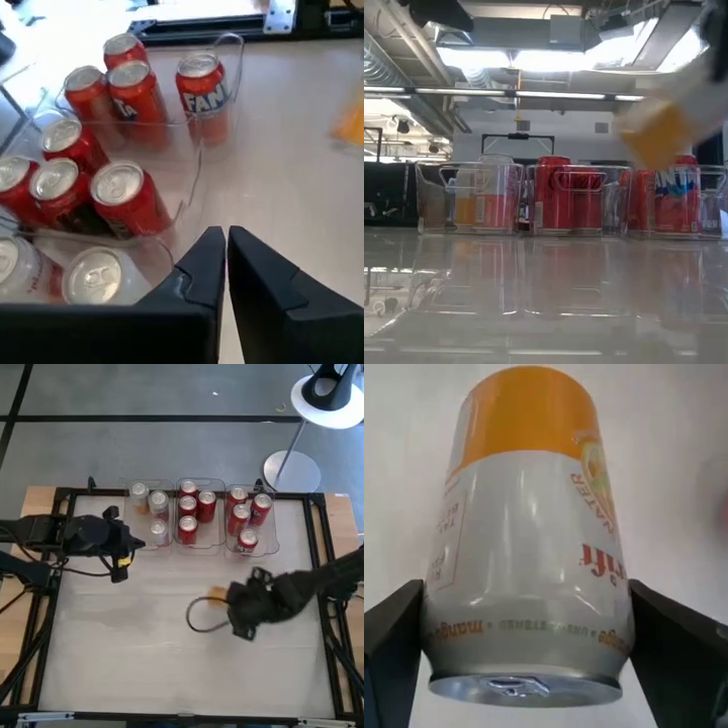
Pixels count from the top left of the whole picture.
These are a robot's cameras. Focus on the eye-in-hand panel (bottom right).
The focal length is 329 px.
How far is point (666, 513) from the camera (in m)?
0.274
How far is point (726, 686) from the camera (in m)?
0.065
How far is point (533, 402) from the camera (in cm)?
11.5
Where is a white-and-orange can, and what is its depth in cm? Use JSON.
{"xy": [526, 537], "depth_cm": 9.0}
